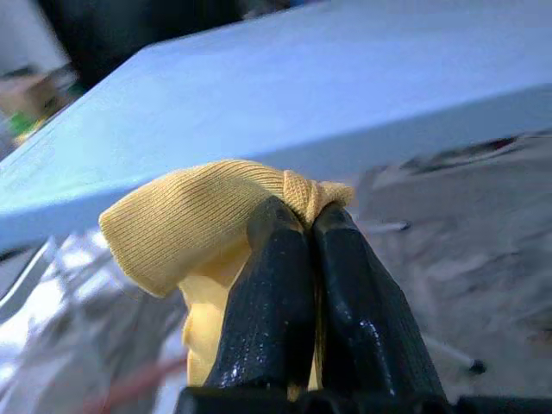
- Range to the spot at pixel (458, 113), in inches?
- around 10.7 inches
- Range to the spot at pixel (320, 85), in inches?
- around 14.7 inches
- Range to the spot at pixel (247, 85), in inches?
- around 17.4 inches
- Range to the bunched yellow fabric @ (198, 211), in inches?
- around 3.8 inches
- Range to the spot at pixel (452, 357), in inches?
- around 32.2 inches
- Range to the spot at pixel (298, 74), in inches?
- around 16.7 inches
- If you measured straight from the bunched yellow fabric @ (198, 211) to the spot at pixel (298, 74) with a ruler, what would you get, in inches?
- around 14.4 inches
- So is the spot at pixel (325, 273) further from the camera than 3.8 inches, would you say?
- no
